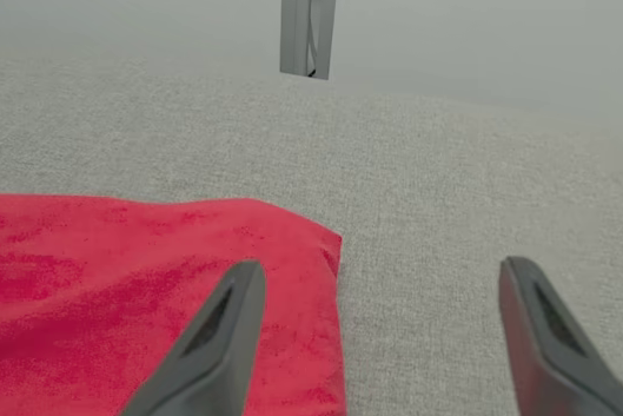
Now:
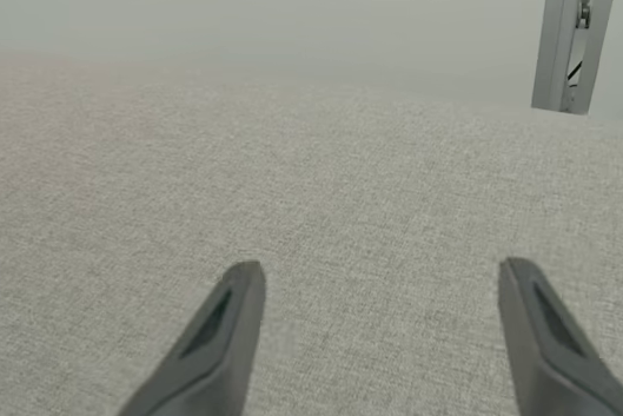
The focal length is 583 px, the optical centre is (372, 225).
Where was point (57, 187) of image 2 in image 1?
out of view
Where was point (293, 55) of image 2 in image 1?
[47, 13]
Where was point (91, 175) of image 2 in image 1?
out of view
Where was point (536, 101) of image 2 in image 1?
[283, 65]
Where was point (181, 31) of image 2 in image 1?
out of view
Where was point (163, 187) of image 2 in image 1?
out of view
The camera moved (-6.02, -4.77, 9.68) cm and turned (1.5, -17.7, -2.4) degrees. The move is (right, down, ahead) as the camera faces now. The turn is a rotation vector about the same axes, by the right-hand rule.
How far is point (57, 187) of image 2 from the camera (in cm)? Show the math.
In image 1: out of view, so can't triangulate
Depth by eye ~ 29.2 cm
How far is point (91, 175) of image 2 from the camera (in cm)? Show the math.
In image 1: out of view, so can't triangulate
Depth by eye ~ 30.1 cm
